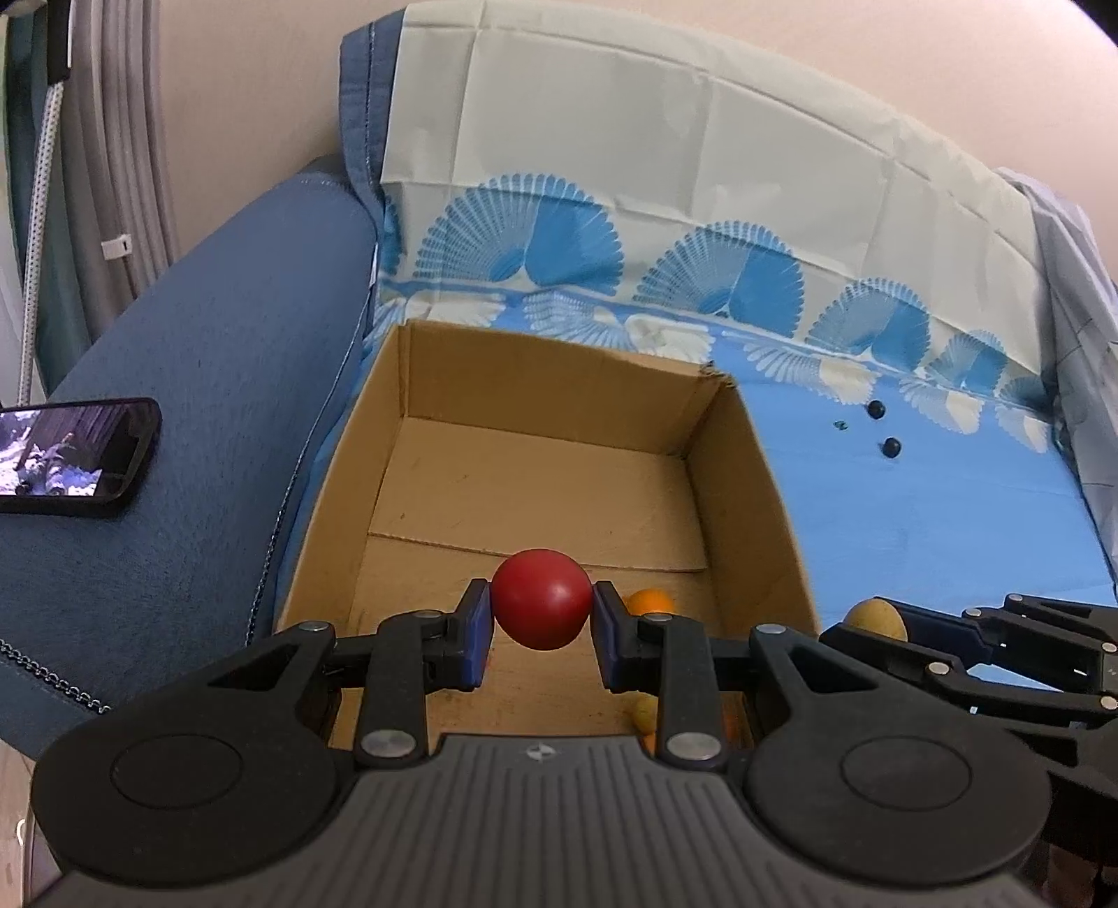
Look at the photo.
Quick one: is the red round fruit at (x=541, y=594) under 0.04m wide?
Yes

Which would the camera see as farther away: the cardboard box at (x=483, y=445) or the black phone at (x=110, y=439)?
cardboard box

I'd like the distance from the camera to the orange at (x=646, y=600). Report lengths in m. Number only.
0.334

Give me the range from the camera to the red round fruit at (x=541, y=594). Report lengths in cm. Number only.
13.7

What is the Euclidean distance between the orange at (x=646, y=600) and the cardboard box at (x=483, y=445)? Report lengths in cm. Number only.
19.8

